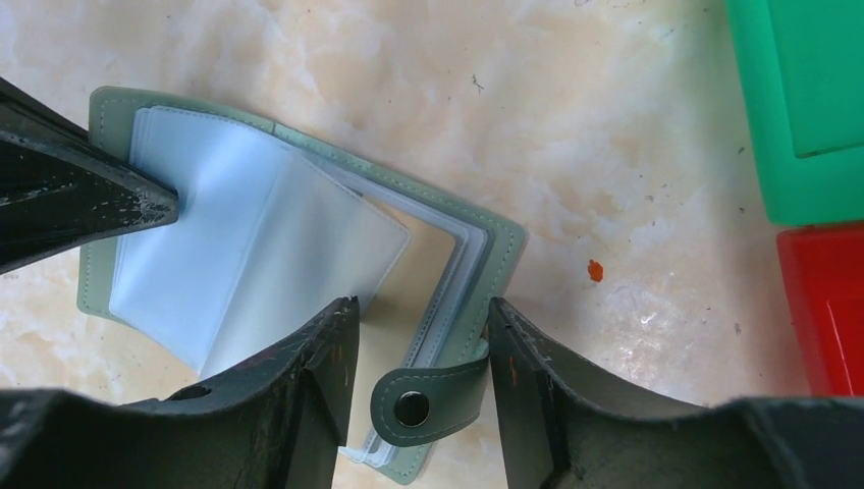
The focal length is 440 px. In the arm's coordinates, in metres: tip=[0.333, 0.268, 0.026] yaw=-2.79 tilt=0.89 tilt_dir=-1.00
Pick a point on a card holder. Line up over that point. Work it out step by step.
Card holder: pixel (490, 238)
Going straight down, the gripper lands at: (427, 304)
Gap right in the image: about 0.022 m
Gap up in the image: about 0.023 m
Image right, in the arm's axes = (cos(yaw), sin(yaw)) = (cos(-2.79), sin(-2.79)) = (-0.939, -0.344)
Image up, in the arm's axes = (-sin(yaw), cos(yaw)) = (0.344, -0.939)
Move = gap right * image right + gap up * image up = 0.022 * (-0.939, -0.344) + 0.023 * (0.344, -0.939) = (-0.013, -0.029) m
Goal = tip + move = (0.333, 0.268) + (-0.013, -0.029) = (0.320, 0.239) m
Distance to move = sqrt((-0.013)^2 + (-0.029)^2) = 0.032 m
Already lined up (within 0.02 m)? 0.032 >= 0.02, so no
